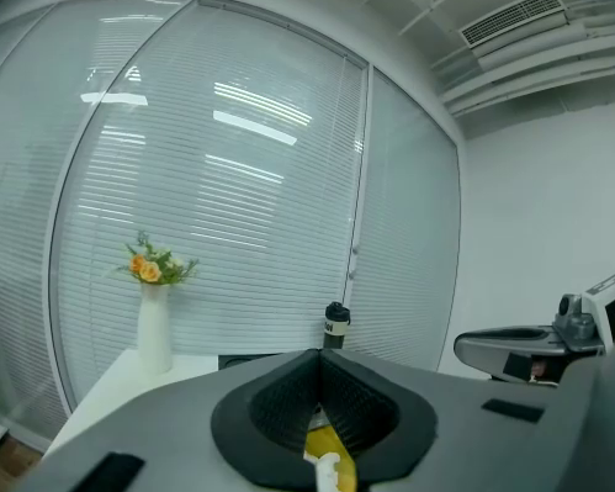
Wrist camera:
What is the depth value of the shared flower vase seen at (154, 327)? About 35.8 centimeters
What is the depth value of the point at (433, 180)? About 109.1 centimeters
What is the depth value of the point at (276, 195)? About 64.0 centimeters
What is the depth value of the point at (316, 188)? About 70.6 centimeters
